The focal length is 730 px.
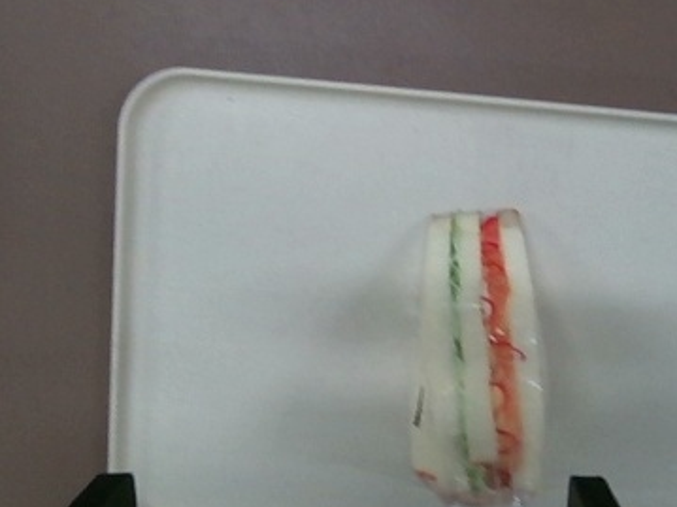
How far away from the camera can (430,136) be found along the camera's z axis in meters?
0.380

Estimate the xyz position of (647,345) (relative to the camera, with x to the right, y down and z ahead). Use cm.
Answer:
(16.9, 5.1, 38.5)

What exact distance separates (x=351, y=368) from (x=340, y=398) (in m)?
0.018

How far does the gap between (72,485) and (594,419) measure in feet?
0.972

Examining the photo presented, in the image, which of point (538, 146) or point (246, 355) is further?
point (246, 355)

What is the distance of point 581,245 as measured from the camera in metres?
0.380

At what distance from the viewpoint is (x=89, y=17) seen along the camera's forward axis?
1.278 ft

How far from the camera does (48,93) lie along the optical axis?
398mm

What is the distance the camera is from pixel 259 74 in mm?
385

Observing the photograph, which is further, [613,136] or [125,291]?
[125,291]

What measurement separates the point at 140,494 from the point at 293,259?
6.37 inches

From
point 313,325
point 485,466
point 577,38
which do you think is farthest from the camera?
point 313,325

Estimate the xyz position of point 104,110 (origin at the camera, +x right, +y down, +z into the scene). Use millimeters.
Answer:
(-121, -75, 396)

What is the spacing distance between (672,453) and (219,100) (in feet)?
1.027

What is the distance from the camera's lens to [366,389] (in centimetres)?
40.3

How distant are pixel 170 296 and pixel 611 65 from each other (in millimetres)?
264

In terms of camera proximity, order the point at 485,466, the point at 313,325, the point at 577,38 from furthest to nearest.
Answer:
the point at 313,325 → the point at 577,38 → the point at 485,466

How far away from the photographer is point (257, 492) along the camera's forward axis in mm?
419

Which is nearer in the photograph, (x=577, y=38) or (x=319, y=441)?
(x=577, y=38)

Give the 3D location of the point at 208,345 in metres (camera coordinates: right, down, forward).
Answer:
(-0.070, 0.050, 0.408)

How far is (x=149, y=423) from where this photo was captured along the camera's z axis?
16.46 inches

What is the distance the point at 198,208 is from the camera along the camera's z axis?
39.7 centimetres

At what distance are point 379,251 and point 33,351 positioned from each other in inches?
7.85
